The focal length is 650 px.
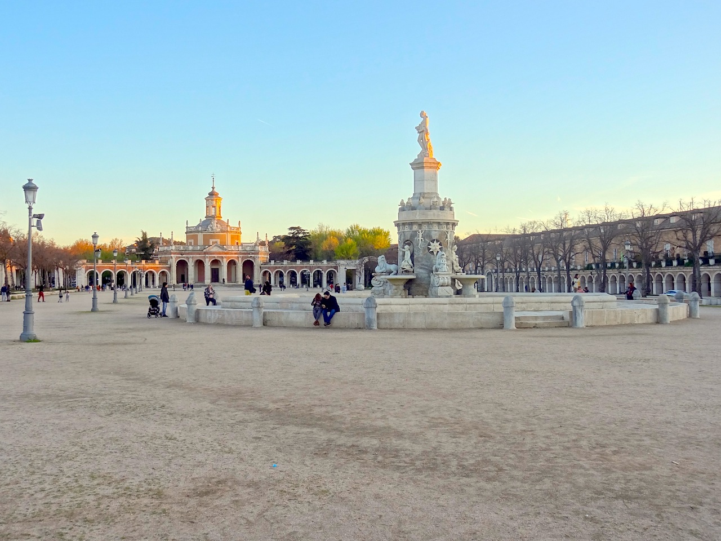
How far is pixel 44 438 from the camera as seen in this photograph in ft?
22.0

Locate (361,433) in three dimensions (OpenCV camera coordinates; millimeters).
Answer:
(15, 1726, 6891)

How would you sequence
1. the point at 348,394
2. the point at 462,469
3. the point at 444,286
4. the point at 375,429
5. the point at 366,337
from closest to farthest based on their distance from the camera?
1. the point at 462,469
2. the point at 375,429
3. the point at 348,394
4. the point at 366,337
5. the point at 444,286

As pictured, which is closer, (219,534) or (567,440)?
(219,534)

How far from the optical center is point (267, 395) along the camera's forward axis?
8961mm

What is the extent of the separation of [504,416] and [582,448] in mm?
1444

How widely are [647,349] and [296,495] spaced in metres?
11.2

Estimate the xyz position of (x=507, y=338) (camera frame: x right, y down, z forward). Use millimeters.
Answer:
(3673, 1713, 16234)

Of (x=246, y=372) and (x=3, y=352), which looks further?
(x=3, y=352)

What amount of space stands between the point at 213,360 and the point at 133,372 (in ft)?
5.91

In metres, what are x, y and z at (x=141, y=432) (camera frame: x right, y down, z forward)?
(-2.34, 1.74, 6.95)

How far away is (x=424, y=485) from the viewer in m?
5.23

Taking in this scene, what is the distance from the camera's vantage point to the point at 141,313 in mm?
30438

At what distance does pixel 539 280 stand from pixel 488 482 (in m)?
66.8

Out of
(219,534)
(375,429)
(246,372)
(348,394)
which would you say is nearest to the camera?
(219,534)

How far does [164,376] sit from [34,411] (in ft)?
9.54

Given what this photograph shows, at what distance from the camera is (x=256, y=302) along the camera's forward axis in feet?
68.0

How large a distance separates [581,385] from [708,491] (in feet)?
15.1

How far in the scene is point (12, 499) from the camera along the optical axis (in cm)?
493

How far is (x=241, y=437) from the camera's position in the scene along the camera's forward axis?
6766mm

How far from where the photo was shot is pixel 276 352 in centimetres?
1384

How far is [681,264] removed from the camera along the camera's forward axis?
6631cm

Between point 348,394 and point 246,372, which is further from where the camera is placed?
point 246,372
